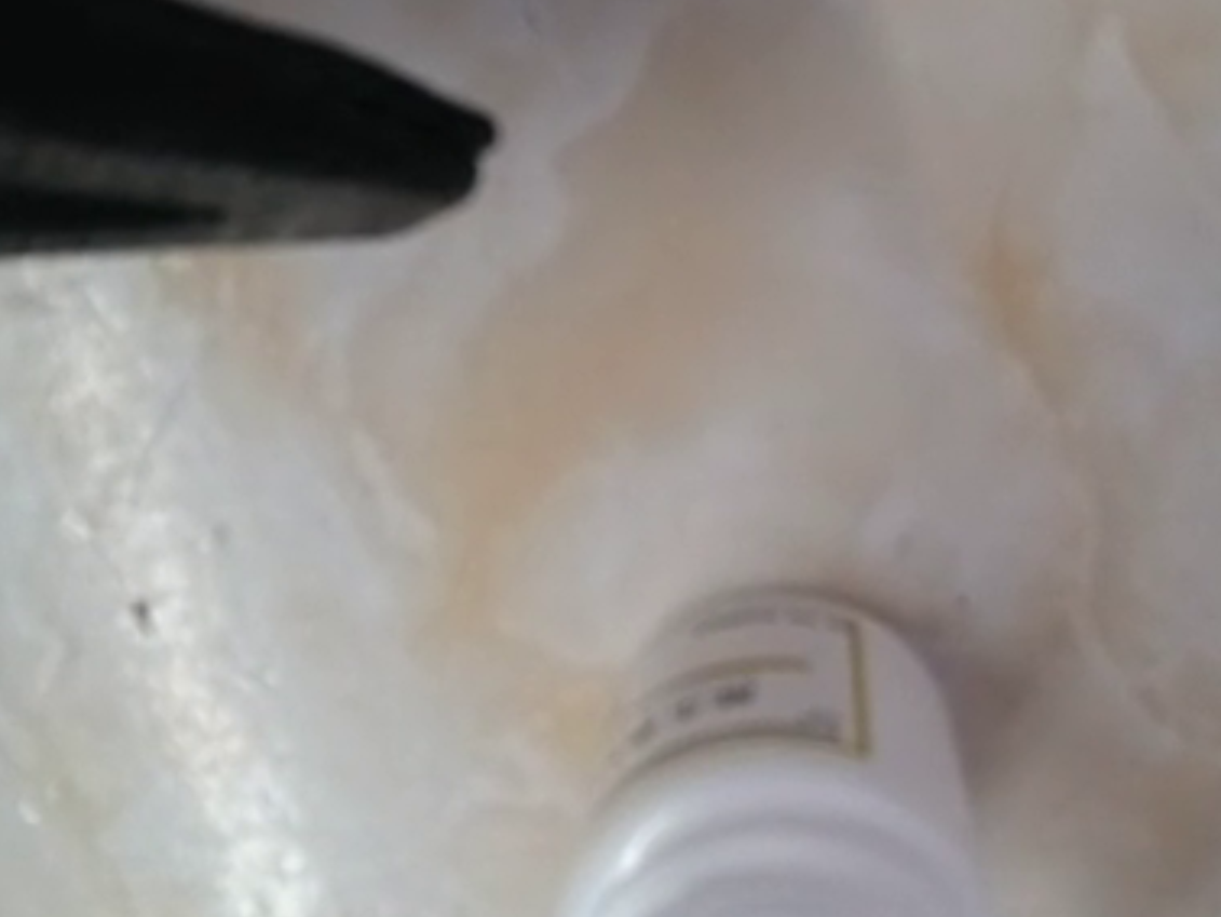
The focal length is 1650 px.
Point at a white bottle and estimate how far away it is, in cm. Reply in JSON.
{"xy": [778, 870], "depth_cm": 10.8}
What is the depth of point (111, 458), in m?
0.15
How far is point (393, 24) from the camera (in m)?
0.15
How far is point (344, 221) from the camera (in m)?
0.10
